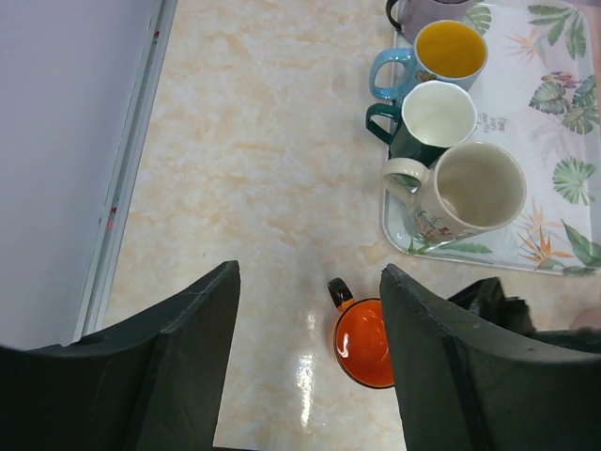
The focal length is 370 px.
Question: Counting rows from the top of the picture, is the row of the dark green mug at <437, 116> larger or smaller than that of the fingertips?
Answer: The row number is smaller for the dark green mug at <437, 116>.

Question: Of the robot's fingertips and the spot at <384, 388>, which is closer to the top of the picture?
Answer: The robot's fingertips are closer to the top edge than the spot at <384, 388>.

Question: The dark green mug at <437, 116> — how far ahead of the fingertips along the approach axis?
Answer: 282 millimeters or so.

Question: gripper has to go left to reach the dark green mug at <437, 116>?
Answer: No.

